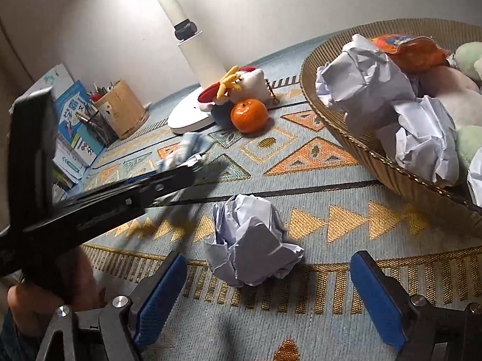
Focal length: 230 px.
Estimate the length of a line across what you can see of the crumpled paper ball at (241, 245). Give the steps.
Real size ≈ 4.8 cm
Edges: (210, 267), (280, 219)
Apparent size = √((280 − 210)² + (267 − 219)²) = 85 px
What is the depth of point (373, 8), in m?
0.248
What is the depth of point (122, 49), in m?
0.364
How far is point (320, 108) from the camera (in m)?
0.124
